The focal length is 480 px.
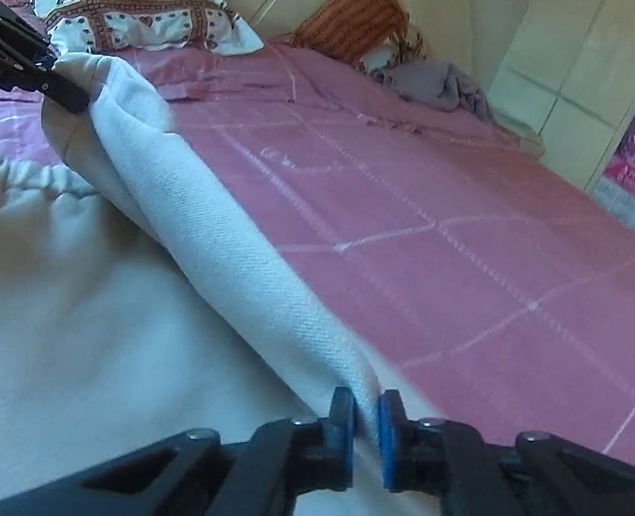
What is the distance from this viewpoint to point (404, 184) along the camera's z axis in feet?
2.154

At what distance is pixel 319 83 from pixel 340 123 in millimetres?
150

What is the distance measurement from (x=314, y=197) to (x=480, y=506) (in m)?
0.503

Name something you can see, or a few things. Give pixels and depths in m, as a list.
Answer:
- pink bedspread (507, 249): 0.585 m

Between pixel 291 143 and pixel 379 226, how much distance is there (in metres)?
0.219

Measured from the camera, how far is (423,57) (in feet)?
4.524

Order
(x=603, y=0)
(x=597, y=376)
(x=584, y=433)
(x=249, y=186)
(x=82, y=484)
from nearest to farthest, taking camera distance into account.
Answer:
(x=82, y=484) < (x=584, y=433) < (x=597, y=376) < (x=249, y=186) < (x=603, y=0)

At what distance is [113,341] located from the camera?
26.3cm

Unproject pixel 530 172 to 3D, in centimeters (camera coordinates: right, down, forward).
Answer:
(54.9, -23.2, 113.9)

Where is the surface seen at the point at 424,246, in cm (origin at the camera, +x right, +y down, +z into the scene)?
(11.9, -1.3, 52.3)

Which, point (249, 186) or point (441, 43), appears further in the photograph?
point (441, 43)

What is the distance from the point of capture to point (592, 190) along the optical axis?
1673 mm

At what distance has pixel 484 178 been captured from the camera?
2.865 ft

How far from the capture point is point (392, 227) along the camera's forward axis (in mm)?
541

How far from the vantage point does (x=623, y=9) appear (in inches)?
56.25

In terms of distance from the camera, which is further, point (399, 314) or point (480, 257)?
point (480, 257)

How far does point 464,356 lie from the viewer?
381 mm

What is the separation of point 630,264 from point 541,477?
907 millimetres
